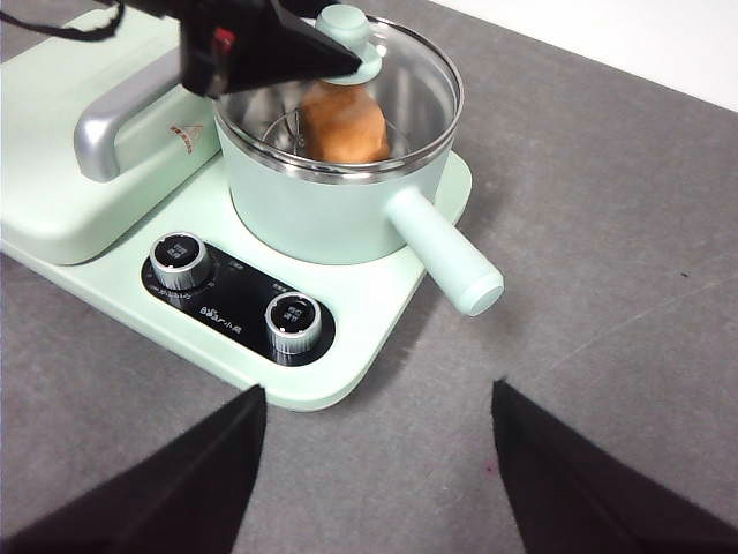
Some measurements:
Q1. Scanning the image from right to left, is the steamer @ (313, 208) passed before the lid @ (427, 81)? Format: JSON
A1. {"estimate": "no"}

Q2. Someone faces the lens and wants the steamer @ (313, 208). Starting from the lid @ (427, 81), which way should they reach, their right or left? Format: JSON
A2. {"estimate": "right"}

